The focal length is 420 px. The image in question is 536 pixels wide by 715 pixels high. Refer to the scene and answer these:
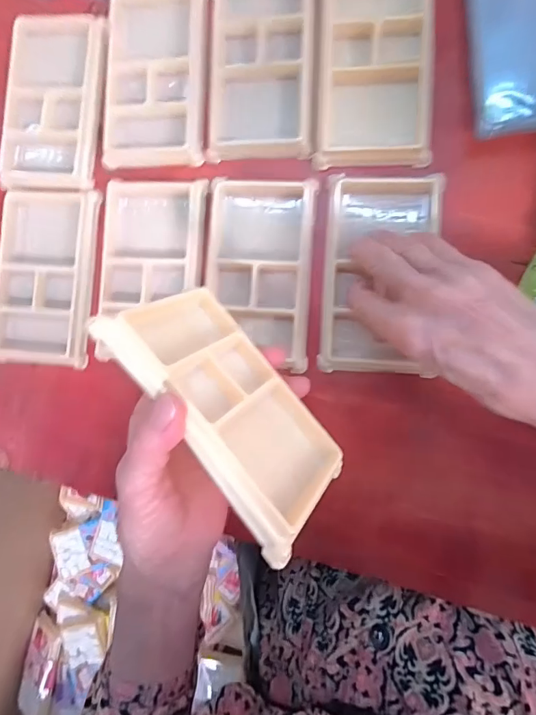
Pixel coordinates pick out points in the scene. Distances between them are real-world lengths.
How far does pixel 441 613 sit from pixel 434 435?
0.445 feet

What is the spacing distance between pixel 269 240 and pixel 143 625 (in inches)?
10.08

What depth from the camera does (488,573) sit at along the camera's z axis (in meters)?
0.280

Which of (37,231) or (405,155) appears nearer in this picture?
(405,155)

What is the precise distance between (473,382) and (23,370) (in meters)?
0.328

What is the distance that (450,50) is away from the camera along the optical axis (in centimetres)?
27.9

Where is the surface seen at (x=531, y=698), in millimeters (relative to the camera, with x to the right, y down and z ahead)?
(173, 221, 282)

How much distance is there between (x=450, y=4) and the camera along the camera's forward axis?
275 millimetres

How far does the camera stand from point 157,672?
26.8 cm

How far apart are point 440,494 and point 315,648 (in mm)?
150

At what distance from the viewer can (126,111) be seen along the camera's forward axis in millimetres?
308

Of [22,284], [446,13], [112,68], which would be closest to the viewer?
[446,13]

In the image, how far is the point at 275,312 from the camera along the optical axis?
297 millimetres

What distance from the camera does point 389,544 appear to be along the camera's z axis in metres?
0.293

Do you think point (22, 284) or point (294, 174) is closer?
point (294, 174)

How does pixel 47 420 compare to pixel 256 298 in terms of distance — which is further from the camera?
pixel 47 420

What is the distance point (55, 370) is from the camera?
1.115 ft

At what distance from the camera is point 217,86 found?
301mm

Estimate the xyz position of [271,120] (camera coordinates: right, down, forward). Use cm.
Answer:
(0.3, -17.5, 29.6)

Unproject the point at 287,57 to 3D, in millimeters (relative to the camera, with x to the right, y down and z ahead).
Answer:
(15, -219, 290)

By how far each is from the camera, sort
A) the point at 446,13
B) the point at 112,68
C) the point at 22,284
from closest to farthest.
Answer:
1. the point at 446,13
2. the point at 112,68
3. the point at 22,284

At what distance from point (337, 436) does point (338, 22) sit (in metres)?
0.297

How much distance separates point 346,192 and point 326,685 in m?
0.350
